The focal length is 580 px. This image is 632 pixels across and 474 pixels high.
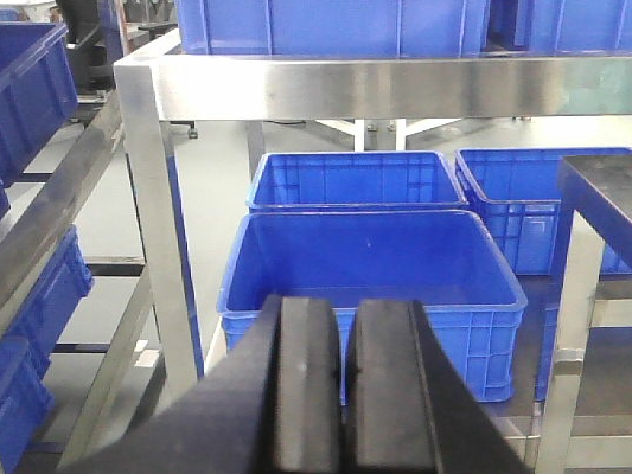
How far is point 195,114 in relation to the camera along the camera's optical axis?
23.61 inches

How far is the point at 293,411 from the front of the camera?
86 millimetres

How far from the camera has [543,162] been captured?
129.5 centimetres

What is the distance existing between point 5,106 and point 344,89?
694 millimetres

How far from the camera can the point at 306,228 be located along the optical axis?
3.528 ft

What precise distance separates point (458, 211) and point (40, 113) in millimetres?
812

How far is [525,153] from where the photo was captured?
4.225 ft

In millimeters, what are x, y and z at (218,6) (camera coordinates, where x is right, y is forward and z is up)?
(-102, 614, 243)

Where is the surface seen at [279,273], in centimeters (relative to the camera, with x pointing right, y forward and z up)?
(-7.0, 111.1, -6.8)

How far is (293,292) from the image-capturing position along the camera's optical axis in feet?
3.640

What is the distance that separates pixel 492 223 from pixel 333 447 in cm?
108.1

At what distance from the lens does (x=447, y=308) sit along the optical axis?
793mm

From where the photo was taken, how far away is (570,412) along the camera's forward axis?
0.728 metres

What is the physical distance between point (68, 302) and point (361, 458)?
1321 millimetres

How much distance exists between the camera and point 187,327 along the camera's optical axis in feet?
2.357

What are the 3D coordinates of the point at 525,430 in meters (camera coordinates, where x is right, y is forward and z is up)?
(0.286, 0.817, -0.264)

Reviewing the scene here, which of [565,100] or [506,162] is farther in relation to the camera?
[506,162]

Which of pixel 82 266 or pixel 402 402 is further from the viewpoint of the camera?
pixel 82 266

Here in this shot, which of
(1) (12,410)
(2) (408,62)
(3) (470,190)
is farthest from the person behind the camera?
(3) (470,190)

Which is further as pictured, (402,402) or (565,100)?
(565,100)

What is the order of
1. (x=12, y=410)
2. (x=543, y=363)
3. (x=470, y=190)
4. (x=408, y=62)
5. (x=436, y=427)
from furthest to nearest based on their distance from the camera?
(x=470, y=190) > (x=12, y=410) > (x=543, y=363) > (x=408, y=62) > (x=436, y=427)

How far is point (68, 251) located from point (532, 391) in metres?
0.964

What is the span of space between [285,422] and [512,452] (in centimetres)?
3.0
